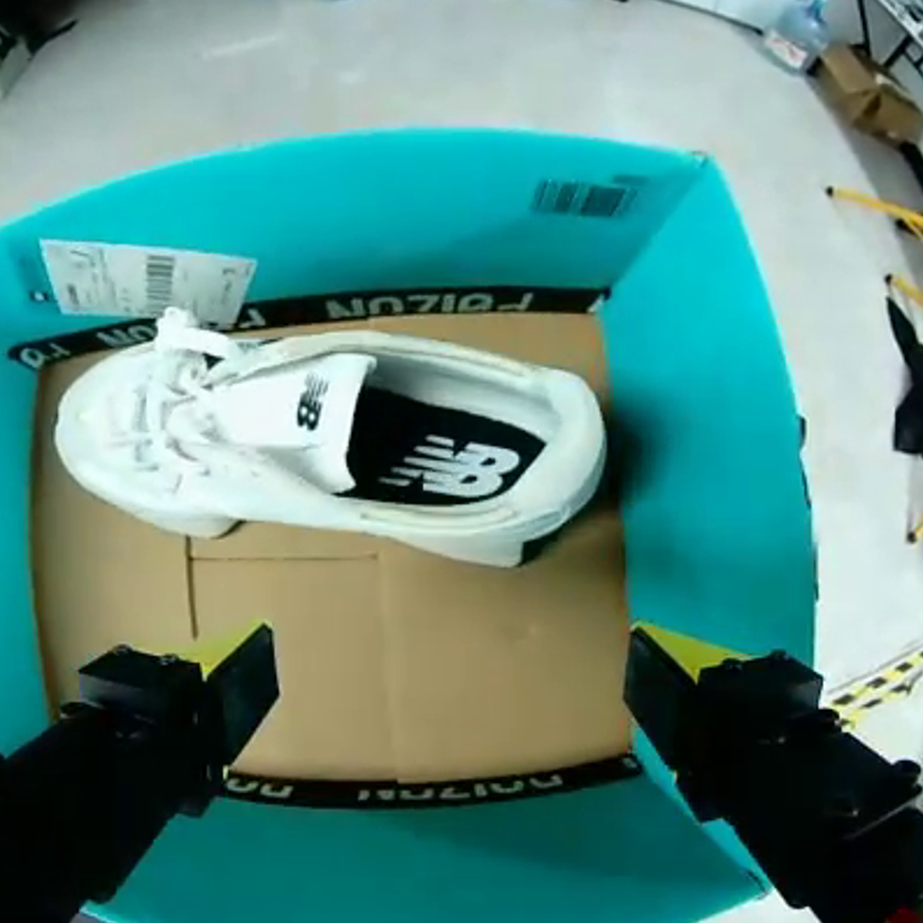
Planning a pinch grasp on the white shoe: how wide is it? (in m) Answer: 0.070
